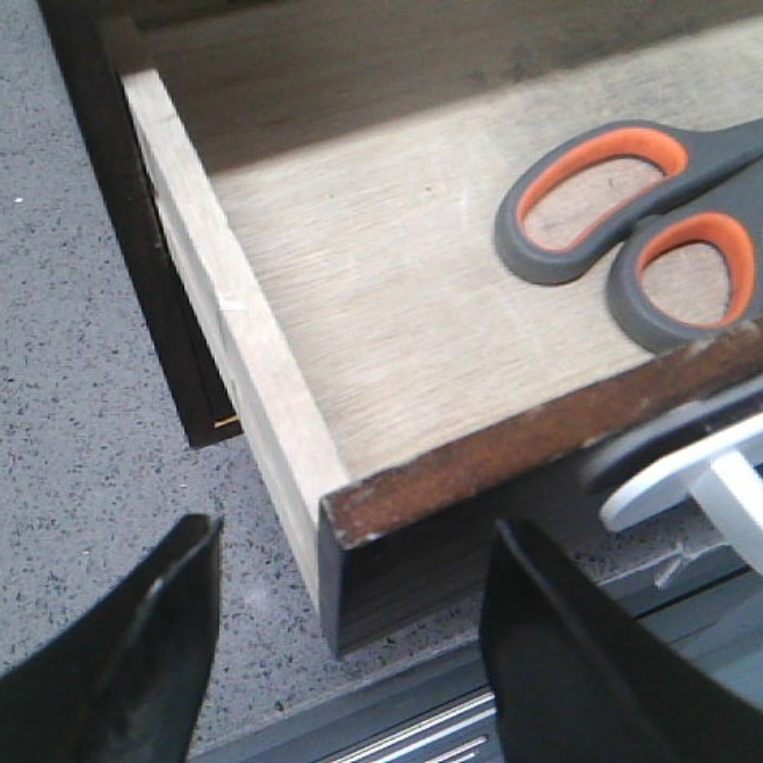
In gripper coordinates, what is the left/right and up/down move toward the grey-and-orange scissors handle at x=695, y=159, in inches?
Right 4.3 in / up 1.6 in.

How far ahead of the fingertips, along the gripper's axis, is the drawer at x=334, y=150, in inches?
Approximately 6.6 in.

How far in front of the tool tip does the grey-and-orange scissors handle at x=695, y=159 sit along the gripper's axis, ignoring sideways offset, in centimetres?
Approximately 15.7 cm.

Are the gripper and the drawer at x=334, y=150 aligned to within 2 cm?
No.

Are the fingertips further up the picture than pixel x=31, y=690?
Yes.

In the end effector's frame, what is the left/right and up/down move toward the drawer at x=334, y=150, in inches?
Left 0.2 in / up 1.7 in.

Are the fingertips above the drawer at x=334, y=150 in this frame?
No.

